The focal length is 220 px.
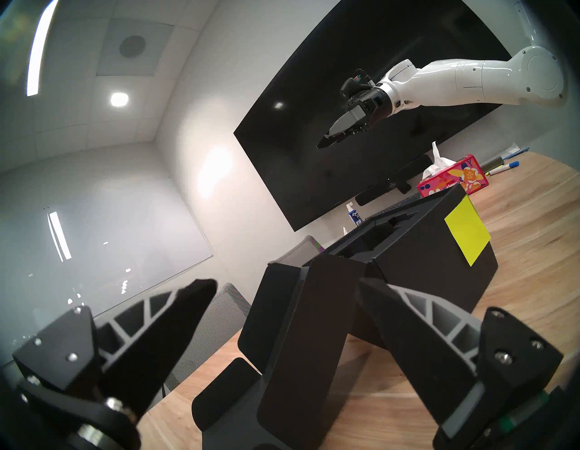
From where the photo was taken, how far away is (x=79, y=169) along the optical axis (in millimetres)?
2054

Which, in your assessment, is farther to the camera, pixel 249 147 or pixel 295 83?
pixel 249 147

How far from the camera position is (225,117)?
6.318 feet

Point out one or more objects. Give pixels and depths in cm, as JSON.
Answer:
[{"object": "lid", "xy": [307, 329], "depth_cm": 21.6}]

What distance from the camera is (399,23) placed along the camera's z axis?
909 mm

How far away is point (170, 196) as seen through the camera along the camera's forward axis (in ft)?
8.804

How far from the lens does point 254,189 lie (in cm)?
199.3

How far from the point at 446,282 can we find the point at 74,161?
3270 millimetres

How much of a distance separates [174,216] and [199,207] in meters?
0.345

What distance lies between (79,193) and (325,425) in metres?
2.930

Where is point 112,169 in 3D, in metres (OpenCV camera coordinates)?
(-2.083, -0.634, 2.325)

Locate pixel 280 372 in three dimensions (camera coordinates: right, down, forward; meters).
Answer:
(-0.009, 0.147, 0.204)

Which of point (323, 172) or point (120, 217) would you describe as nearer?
point (323, 172)

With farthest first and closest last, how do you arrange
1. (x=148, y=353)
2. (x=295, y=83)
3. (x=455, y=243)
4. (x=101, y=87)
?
(x=101, y=87), (x=295, y=83), (x=455, y=243), (x=148, y=353)

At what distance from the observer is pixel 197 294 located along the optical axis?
0.089 metres

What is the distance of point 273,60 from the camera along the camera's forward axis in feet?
4.896

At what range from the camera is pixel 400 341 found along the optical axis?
80 millimetres

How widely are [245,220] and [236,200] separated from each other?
217 millimetres
